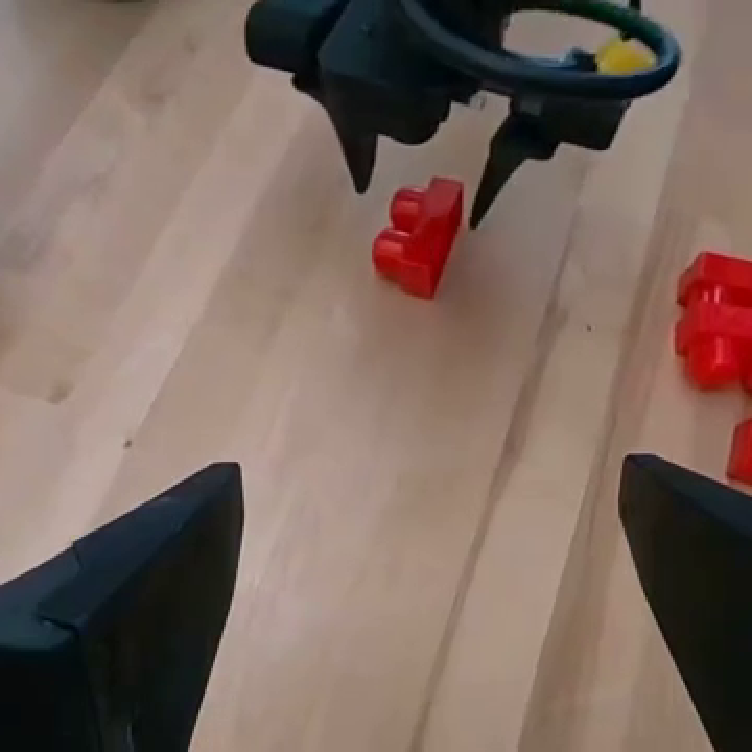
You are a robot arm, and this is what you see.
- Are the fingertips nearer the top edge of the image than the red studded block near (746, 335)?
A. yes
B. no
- B
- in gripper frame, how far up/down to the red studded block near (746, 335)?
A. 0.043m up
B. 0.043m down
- B
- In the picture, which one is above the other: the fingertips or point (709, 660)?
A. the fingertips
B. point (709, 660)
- A
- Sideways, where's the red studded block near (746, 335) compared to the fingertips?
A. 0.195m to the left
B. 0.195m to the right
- B
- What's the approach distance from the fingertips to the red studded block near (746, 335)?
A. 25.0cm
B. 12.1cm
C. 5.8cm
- A
